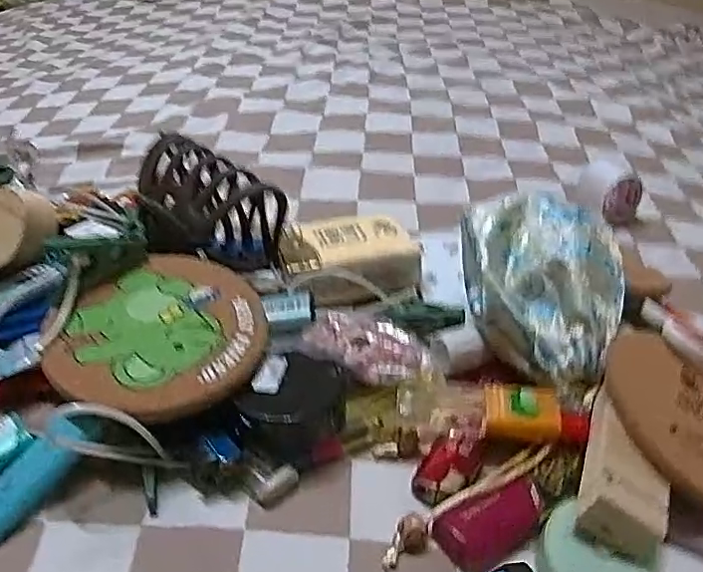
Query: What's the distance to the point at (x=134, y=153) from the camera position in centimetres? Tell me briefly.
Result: Estimated at 46 cm.
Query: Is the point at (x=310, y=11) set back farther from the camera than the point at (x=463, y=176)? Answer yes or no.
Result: Yes
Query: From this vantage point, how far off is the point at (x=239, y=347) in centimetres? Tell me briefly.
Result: Estimated at 24 cm.
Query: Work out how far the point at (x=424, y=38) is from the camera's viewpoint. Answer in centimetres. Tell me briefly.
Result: The camera is 75 cm from the point at (x=424, y=38).
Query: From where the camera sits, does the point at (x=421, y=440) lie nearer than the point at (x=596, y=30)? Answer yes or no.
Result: Yes
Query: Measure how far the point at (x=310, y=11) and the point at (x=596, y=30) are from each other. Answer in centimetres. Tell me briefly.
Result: Looks like 45 cm.
